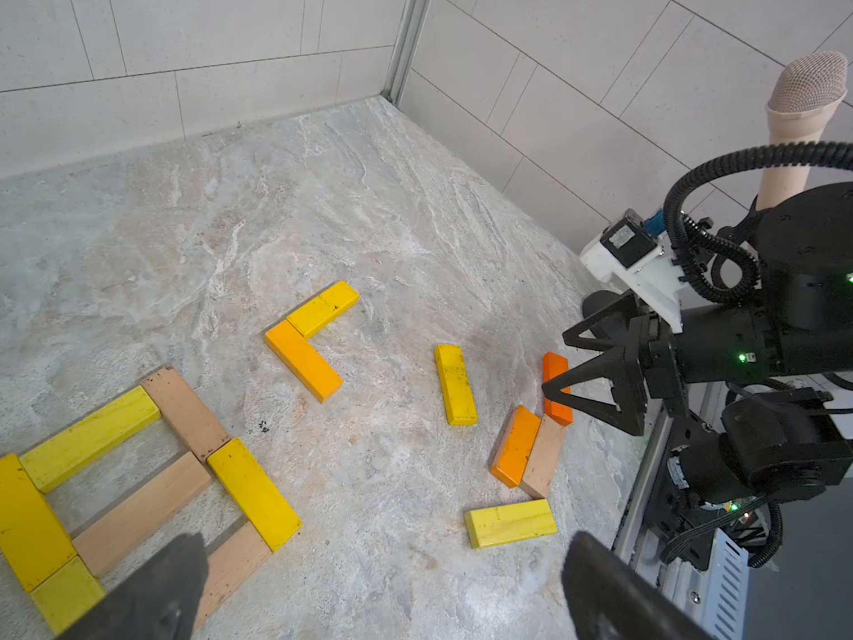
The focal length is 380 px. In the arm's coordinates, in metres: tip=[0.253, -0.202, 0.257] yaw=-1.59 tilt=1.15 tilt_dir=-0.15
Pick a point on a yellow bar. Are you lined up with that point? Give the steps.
Yellow bar: pixel (26, 528)
Going straight down, the gripper lands at: (293, 611)
Offset right in the image ~ -0.186 m
Offset up in the image ~ 0.039 m
Image right, in the arm's axes = (cos(yaw), sin(yaw)) = (cos(-1.59), sin(-1.59)) = (-0.019, -1.000)
Image up, in the arm's axes = (-sin(yaw), cos(yaw)) = (1.000, -0.019)
Move = offset right * image right + offset up * image up = -0.186 * (-0.019, -1.000) + 0.039 * (1.000, -0.019) = (0.043, 0.185) m
Target = tip + move = (0.253, -0.202) + (0.043, 0.185) = (0.296, -0.017) m
Distance to move = sqrt(0.043**2 + 0.185**2) = 0.190 m
Lined up (within 0.02 m)? 0.190 >= 0.02, so no
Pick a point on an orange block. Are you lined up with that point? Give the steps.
Orange block: pixel (521, 432)
Going straight down, the gripper lands at: (293, 611)
Offset right in the image ~ 0.221 m
Offset up in the image ~ 0.151 m
Image right, in the arm's axes = (cos(yaw), sin(yaw)) = (cos(-1.59), sin(-1.59)) = (-0.019, -1.000)
Image up, in the arm's axes = (-sin(yaw), cos(yaw)) = (1.000, -0.019)
Move = offset right * image right + offset up * image up = 0.221 * (-0.019, -1.000) + 0.151 * (1.000, -0.019) = (0.147, -0.224) m
Target = tip + move = (0.253, -0.202) + (0.147, -0.224) = (0.400, -0.426) m
Distance to move = sqrt(0.147**2 + (-0.224)**2) = 0.268 m
Lined up (within 0.02 m)? 0.268 >= 0.02, so no
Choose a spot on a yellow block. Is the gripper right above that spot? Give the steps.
Yellow block: pixel (56, 460)
Going straight down, the gripper lands at: (293, 611)
Offset right in the image ~ -0.186 m
Offset up in the image ~ 0.081 m
Image right, in the arm's axes = (cos(yaw), sin(yaw)) = (cos(-1.59), sin(-1.59)) = (-0.019, -1.000)
Image up, in the arm's axes = (-sin(yaw), cos(yaw)) = (1.000, -0.019)
Move = offset right * image right + offset up * image up = -0.186 * (-0.019, -1.000) + 0.081 * (1.000, -0.019) = (0.085, 0.184) m
Target = tip + move = (0.253, -0.202) + (0.085, 0.184) = (0.338, -0.018) m
Distance to move = sqrt(0.085**2 + 0.184**2) = 0.203 m
Lined up (within 0.02 m)? 0.203 >= 0.02, so no
